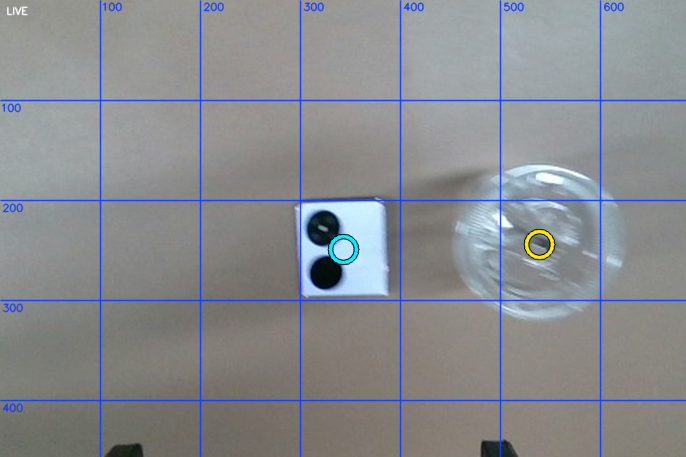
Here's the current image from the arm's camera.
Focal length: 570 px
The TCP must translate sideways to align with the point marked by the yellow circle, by 12.8 cm right.
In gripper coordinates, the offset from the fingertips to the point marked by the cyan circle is 0.8 cm right, 1.6 cm up and 33.5 cm forward.
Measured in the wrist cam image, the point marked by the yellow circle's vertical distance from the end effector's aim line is 3.8 cm up.
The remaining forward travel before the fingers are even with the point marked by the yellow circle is 18.9 cm.
